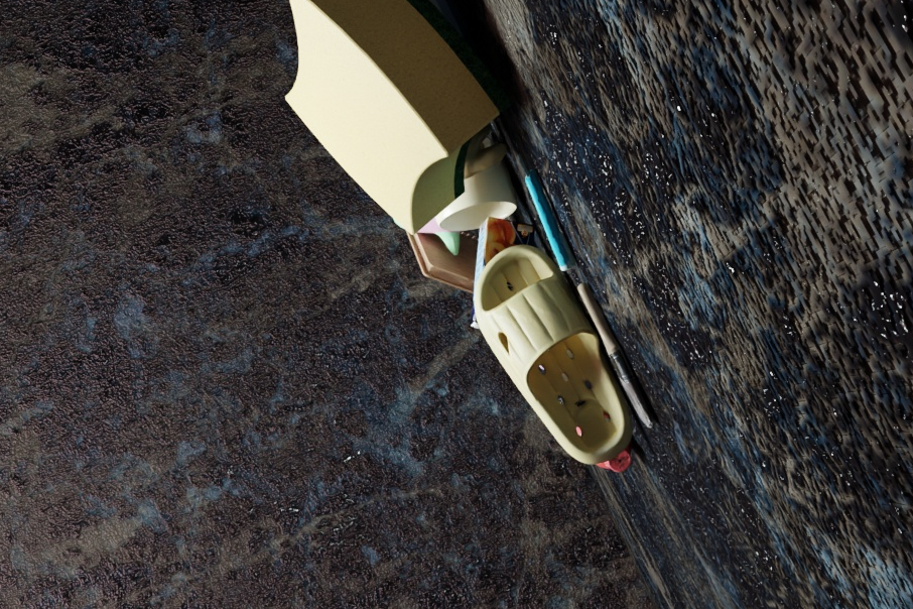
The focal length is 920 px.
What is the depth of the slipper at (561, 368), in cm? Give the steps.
Opposite edges: (494, 257), (614, 459)
Actual size parallel to the image plane ~ 25.6 cm
Apparent size = sqrt((614 - 494)**2 + (459 - 257)**2) = 235 px
Distance = focal length * actual size / apparent size = 920 * 25.6 / 235 = 100.2 cm
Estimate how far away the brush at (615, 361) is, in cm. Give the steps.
Opposite edges: (582, 283), (650, 428)
Actual size parallel to the image plane ~ 15.3 cm
Apparent size = sqrt((650 - 582)**2 + (428 - 283)**2) = 160 px
Distance = focal length * actual size / apparent size = 920 * 15.3 / 160 = 88.0 cm
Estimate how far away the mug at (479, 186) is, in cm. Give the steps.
Opposite edges: (504, 145), (441, 229)
Actual size parallel to the image plane ~ 12.6 cm
Apparent size = sqrt((504 - 441)**2 + (229 - 145)**2) = 105 px
Distance = focal length * actual size / apparent size = 920 * 12.6 / 105 = 110.4 cm
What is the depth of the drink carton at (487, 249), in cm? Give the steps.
Opposite edges: (530, 224), (470, 325)
Actual size parallel to the image plane ~ 14.0 cm
Apparent size = sqrt((530 - 470)**2 + (325 - 224)**2) = 117 px
Distance = focal length * actual size / apparent size = 920 * 14.0 / 117 = 110.1 cm
